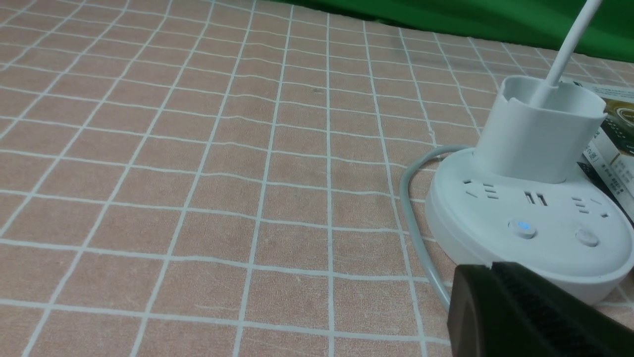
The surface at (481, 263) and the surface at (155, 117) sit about 29.9 centimeters from each other.
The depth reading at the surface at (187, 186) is 33.6 centimeters.
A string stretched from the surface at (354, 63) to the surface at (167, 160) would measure 28.1 centimeters.
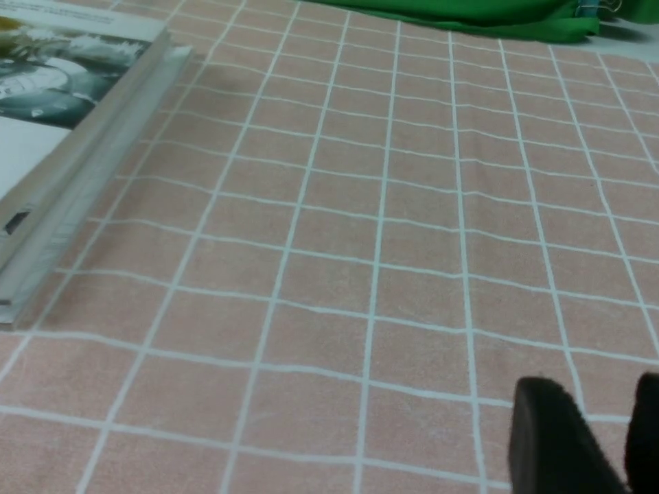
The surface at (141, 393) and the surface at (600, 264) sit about 26.8 centimeters from each other.
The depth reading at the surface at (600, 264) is 36.8 centimeters.
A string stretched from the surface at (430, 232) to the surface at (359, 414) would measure 14.3 centimeters.
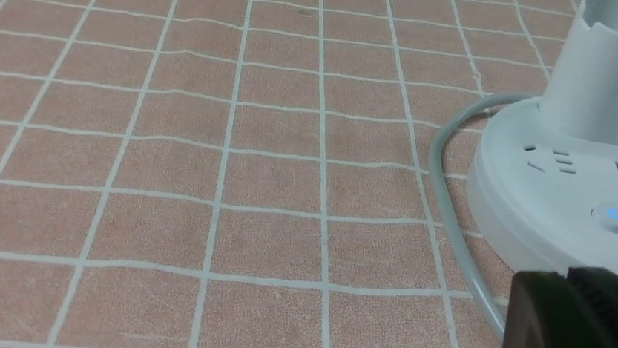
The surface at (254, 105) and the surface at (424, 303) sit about 15.7 centimeters from each other.
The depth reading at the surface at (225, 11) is 46.4 centimeters.
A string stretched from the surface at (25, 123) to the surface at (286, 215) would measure 14.7 centimeters.
